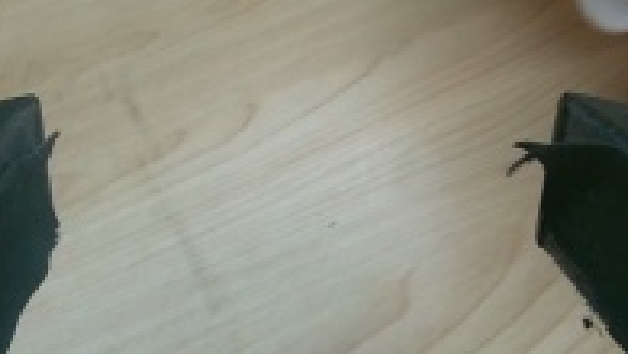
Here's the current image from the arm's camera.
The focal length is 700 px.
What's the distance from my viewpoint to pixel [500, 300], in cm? 26.4 cm from the camera.
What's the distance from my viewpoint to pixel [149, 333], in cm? 24.3 cm from the camera.
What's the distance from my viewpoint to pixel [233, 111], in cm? 29.9 cm from the camera.
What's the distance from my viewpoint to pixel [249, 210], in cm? 27.3 cm from the camera.
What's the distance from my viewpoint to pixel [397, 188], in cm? 28.5 cm from the camera.
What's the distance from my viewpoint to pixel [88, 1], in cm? 32.6 cm from the camera.
